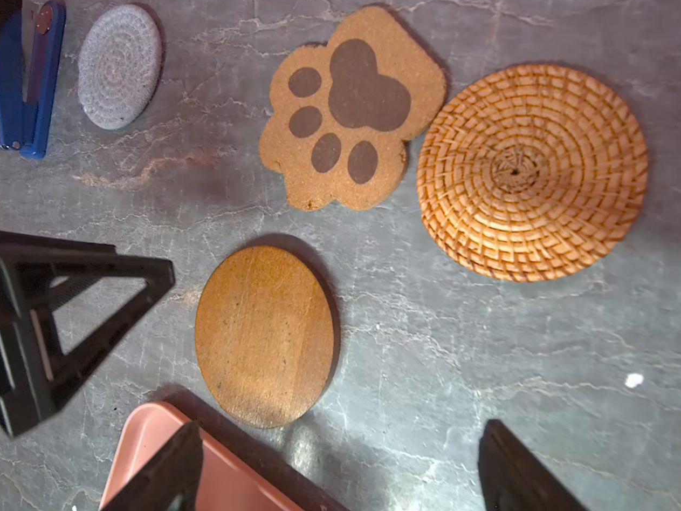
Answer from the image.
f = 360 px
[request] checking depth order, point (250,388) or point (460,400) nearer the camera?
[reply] Point (460,400)
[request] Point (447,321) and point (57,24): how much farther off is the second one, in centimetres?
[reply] 15.1 centimetres
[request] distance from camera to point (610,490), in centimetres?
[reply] 17.5 centimetres
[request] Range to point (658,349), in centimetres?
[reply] 17.0 centimetres
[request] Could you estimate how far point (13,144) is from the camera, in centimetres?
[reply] 34.2 centimetres
